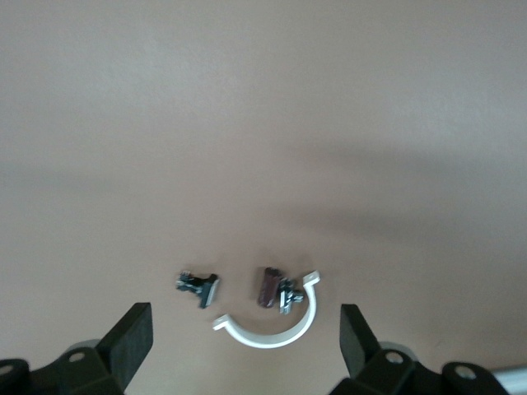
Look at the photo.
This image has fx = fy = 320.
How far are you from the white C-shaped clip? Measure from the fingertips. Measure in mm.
431 mm.

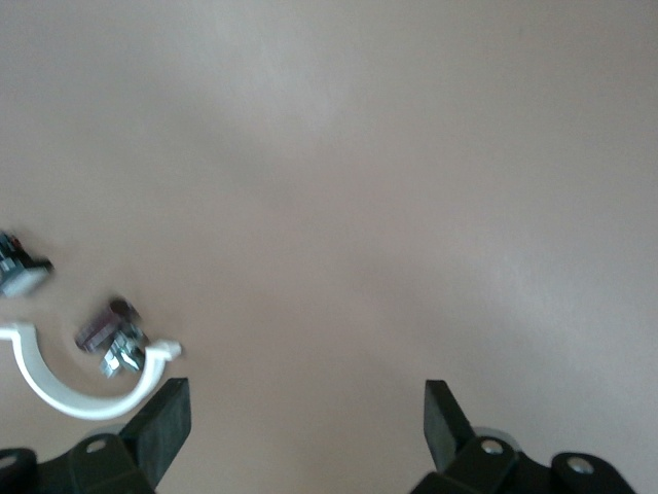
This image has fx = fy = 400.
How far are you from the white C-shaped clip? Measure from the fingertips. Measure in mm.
410 mm.

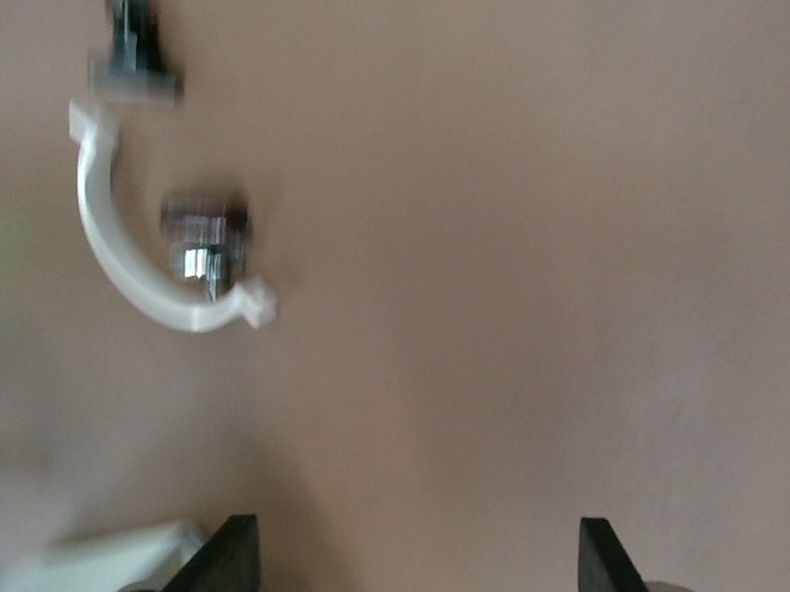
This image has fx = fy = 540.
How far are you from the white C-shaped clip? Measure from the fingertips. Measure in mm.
392 mm.

